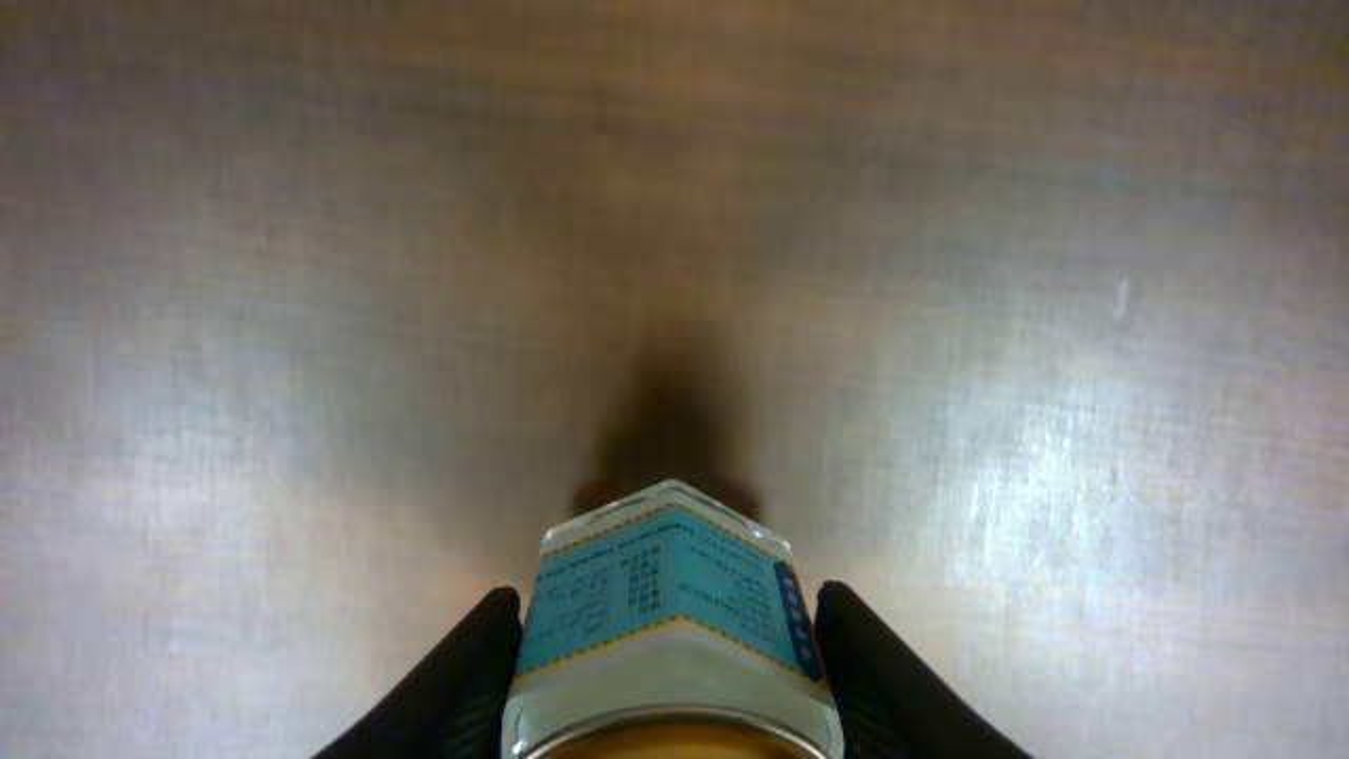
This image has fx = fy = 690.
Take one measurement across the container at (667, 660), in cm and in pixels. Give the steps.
Physical size: about 3.4 cm
Edge pixels: (528, 619), (808, 619)
Size in pixels = 808 - 528 = 280 px
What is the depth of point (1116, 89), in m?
0.082
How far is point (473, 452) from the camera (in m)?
0.106
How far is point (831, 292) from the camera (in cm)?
9.4
